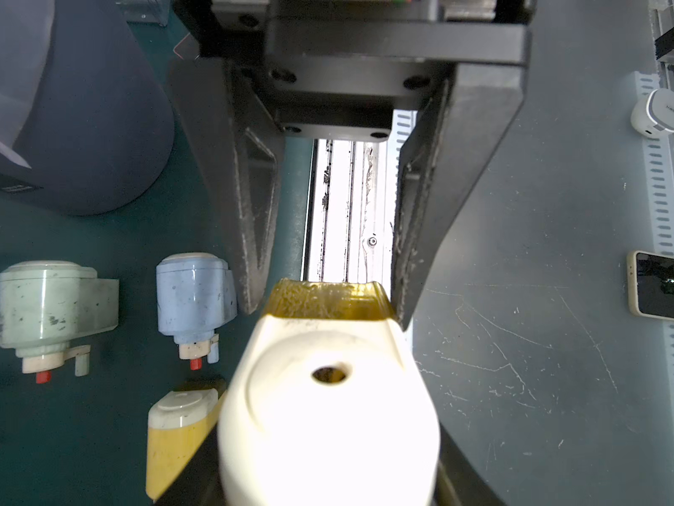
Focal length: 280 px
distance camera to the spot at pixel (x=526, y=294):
0.363 metres.
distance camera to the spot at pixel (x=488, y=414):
0.339 metres.
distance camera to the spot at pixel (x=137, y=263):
0.307 metres.
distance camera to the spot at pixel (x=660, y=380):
0.375 metres.
